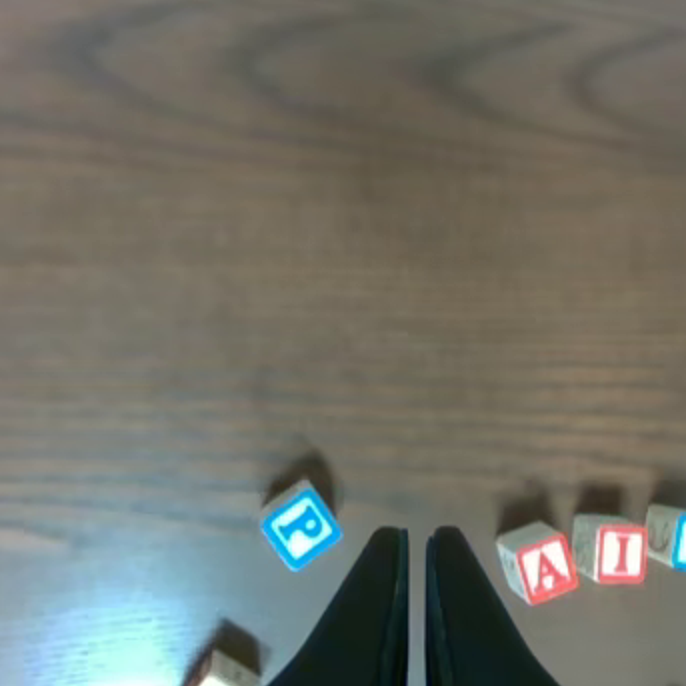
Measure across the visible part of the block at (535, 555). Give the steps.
Real size: about 3.9 cm
Edge pixels: (526, 526), (550, 599)
Size in the image = sqrt((550 - 526)^2 + (599 - 526)^2) = 77 px
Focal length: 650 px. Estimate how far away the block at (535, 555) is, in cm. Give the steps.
Distance from the camera = focal length * real size / size in the image = 650 * 3.9 / 77 = 32.9 cm
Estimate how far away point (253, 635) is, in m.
0.335
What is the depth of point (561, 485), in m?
0.379
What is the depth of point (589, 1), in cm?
40.3
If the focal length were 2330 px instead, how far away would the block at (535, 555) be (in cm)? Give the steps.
Distance from the camera = focal length * real size / size in the image = 2330 * 3.9 / 77 = 118.0 cm
